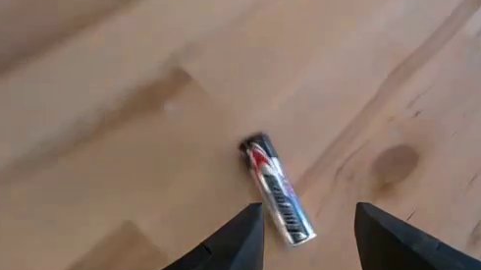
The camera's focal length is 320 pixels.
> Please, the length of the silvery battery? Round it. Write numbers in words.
Five centimetres.
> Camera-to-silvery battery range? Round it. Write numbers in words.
Thirteen centimetres.
